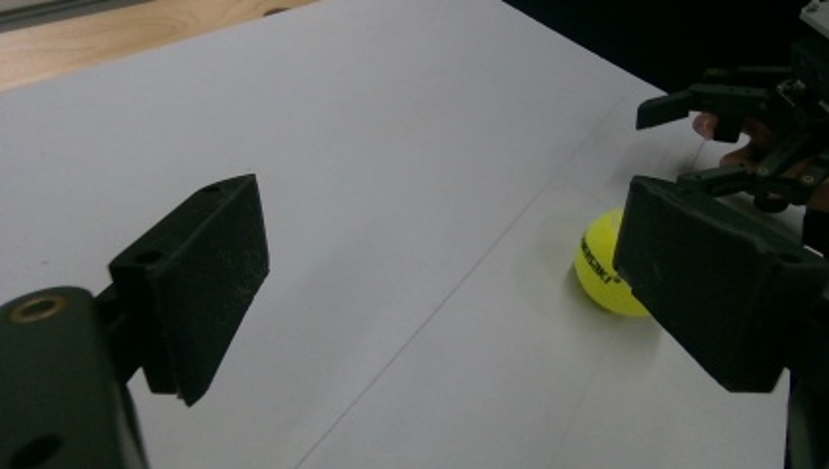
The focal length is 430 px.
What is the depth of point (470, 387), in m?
0.222
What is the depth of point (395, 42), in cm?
42.0
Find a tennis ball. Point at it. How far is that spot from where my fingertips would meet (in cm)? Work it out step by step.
Where the fingertips would meet: at (433, 216), depth ≈ 10.8 cm
Tennis ball: at (605, 288), depth ≈ 24.5 cm
Ahead = object depth - fingertip depth = 24.5 - 10.8 = 13.7 cm
Right of the fingertips ≈ 10.6 cm
Down from the fingertips ≈ 3.6 cm
Straight-line distance = √(ahead² + right² + down²) = √(13.7² + 10.6² + 3.6²) = 17.7 cm
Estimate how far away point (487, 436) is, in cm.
20.9
